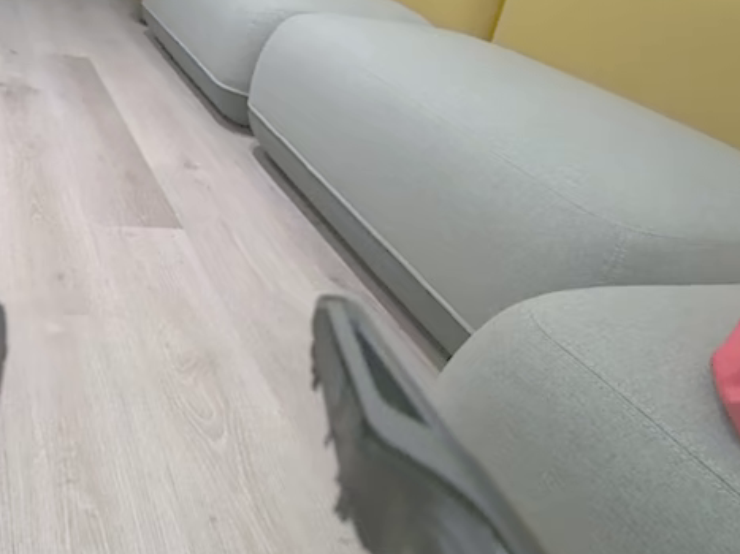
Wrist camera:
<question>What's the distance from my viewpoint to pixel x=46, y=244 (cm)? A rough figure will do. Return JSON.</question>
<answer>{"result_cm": 120}</answer>
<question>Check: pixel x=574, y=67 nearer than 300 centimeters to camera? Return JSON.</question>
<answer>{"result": true}</answer>
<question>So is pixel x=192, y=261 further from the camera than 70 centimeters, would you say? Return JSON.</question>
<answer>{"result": true}</answer>
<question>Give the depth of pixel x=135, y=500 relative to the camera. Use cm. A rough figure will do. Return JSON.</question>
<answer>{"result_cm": 80}</answer>
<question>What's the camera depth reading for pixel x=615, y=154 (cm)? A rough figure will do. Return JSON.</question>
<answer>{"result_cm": 116}</answer>
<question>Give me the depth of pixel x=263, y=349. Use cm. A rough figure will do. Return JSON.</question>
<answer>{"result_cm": 112}</answer>
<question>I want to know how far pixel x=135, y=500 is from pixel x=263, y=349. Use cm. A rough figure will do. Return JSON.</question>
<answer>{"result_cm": 35}</answer>
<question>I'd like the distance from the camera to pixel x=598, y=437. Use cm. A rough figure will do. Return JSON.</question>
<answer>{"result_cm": 61}</answer>
